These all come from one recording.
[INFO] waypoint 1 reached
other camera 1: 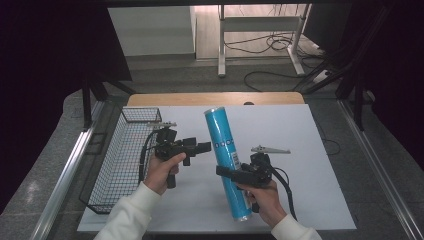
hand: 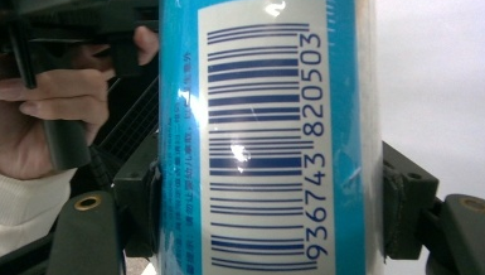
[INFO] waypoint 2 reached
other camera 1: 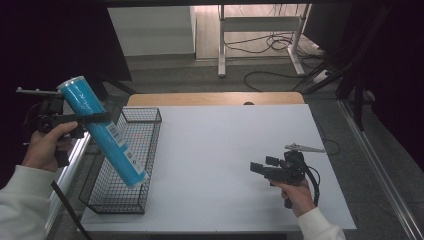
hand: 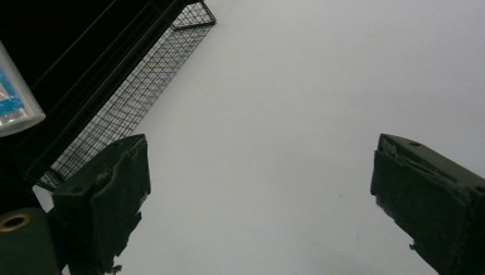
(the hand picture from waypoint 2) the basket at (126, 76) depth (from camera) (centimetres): 52.2
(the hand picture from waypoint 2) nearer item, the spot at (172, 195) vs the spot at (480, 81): spot at (480, 81)
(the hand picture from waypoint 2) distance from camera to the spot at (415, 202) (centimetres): 7.7
